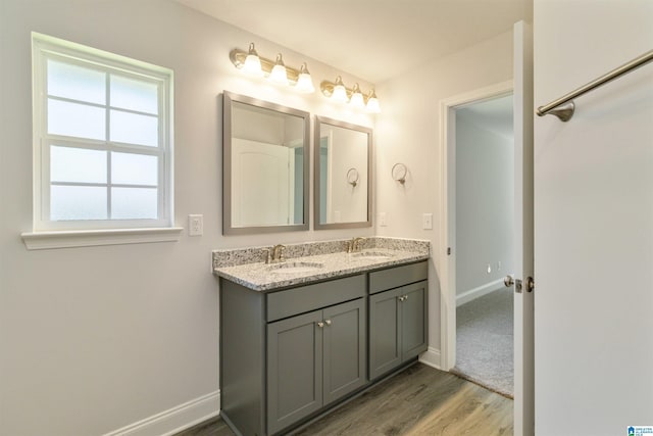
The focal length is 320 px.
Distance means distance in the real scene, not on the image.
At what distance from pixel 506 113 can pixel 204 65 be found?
3447mm

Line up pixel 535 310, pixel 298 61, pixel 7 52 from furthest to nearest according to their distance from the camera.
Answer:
pixel 298 61 → pixel 7 52 → pixel 535 310

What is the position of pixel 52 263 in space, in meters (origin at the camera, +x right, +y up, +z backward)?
(-1.25, -0.21, -1.44)

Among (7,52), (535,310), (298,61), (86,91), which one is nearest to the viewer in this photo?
(535,310)

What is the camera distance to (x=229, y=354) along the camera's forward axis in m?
1.87

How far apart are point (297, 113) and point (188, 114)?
79 centimetres

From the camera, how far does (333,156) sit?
261 centimetres

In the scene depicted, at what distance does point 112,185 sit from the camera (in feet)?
5.49

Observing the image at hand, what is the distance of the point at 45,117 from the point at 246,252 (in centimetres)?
120

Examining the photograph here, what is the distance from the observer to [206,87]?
74.7 inches

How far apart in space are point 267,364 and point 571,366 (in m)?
1.25

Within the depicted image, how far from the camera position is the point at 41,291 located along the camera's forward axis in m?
1.42

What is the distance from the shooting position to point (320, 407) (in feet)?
5.91

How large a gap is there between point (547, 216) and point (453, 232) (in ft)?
5.46

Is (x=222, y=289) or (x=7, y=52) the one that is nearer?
(x=7, y=52)

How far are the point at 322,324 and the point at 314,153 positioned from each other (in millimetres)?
1290

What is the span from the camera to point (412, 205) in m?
2.66

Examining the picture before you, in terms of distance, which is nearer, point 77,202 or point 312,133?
point 77,202

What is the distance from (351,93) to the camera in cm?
266

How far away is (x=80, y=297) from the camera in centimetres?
151

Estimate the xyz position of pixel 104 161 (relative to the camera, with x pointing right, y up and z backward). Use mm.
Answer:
(-1157, 293, -1645)

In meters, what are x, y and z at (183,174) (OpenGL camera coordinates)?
(-0.83, 0.25, -1.82)

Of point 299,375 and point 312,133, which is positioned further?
point 312,133
